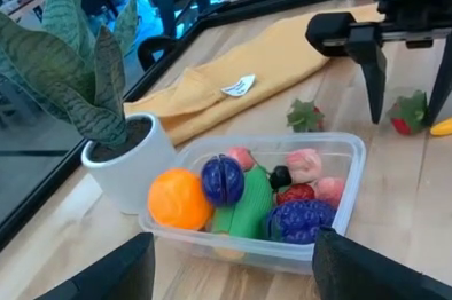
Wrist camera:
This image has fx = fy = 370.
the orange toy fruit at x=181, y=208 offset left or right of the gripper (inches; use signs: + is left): +1
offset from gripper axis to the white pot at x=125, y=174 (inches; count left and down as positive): [+3, +3]
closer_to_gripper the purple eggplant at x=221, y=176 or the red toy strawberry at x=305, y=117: purple eggplant
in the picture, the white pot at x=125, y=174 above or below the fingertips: above
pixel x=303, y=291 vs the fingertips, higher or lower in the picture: lower
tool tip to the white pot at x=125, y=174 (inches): 11
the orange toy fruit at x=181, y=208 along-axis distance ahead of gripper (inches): 7
